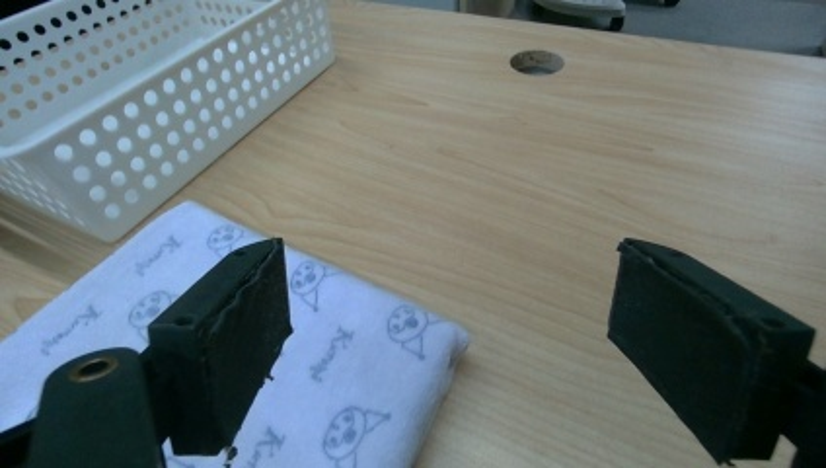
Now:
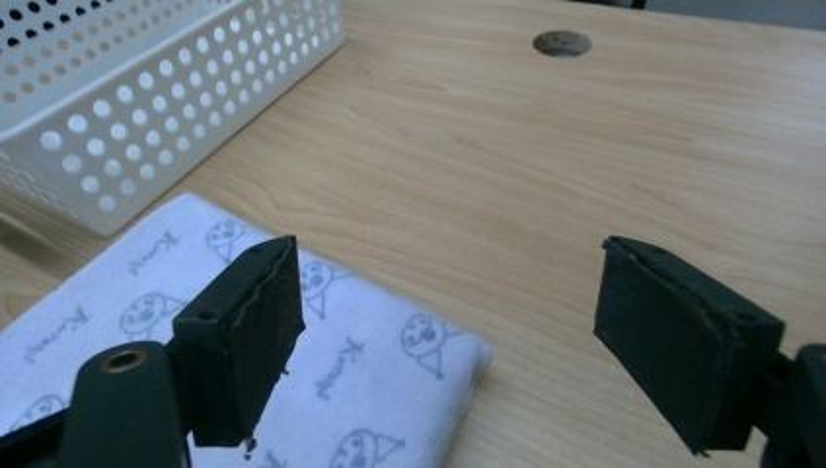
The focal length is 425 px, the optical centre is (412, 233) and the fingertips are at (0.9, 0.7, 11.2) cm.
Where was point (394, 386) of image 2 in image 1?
[381, 367]
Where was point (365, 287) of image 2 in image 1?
[354, 283]
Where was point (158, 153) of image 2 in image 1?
[160, 164]
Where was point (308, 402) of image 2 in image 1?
[303, 385]
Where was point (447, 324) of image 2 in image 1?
[428, 314]
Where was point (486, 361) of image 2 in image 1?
[463, 346]
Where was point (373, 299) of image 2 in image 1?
[361, 293]
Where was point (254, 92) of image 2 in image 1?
[249, 108]
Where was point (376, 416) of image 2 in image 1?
[365, 394]
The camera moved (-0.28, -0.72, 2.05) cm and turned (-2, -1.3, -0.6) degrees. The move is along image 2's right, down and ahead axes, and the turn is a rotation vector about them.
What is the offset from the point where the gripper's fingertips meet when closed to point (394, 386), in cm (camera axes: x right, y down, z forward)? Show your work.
Match in image 1: (381, 367)
Lens distortion: small
Without the rotation = (381, 367) rotated by (2, 1.3, 0.6) degrees = (390, 350)
Shift in y = 350 - 386 = -36 px
Pixels from centre = 350 - 233 = 117 px
Depth = (focal length · move down - pixels from centre · move ahead) / shift = (425 · (-0.72) - 117 · 2.05) / (-36) = (-306 - 239.85) / (-36) = -545.85 / (-36) = 15.2 cm
Right of the camera = (x - centre x) · depth / focal length = (394 - 412) · 15.2 / 425 = -0.6 cm
Down from the camera = (y - centre y) · depth / focal length = (386 - 233) · 15.2 / 425 = 5.5 cm
From the fingertips = (right, down, depth) - fingertips = (-0.6, 5.5, 15.2) - (0.9, 0.7, 11.2) = (-1.5, 4.8, 4.0) cm
Between the fingers? no
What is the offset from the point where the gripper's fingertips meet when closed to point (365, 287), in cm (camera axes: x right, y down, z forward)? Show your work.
Match in image 1: (354, 283)
Lens distortion: small
Without the rotation = (354, 283) rotated by (2, 1.3, 0.6) degrees = (364, 267)
Shift in y = 267 - 287 = -20 px
Pixels from centre = 267 - 233 = 34 px
Depth = (focal length · move down - pixels from centre · move ahead) / shift = (425 · (-0.72) - 34 · 2.05) / (-20) = (-306 - 69.7) / (-20) = -375.7 / (-20) = 18.8 cm
Right of the camera = (x - centre x) · depth / focal length = (365 - 412) · 18.8 / 425 = -2.1 cm
Down from the camera = (y - centre y) · depth / focal length = (287 - 233) · 18.8 / 425 = 2.4 cm
From the fingertips = (right, down, depth) - fingertips = (-2.1, 2.4, 18.8) - (0.9, 0.7, 11.2) = (-3.0, 1.7, 7.6) cm
Between the fingers? no
